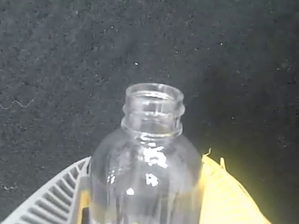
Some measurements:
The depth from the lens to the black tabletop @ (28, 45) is 169 millimeters.
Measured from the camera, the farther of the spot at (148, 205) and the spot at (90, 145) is the spot at (90, 145).
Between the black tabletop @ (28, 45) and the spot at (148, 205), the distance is 115 millimeters.
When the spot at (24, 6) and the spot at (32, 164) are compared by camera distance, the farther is the spot at (32, 164).
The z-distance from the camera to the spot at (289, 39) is 164 millimeters.
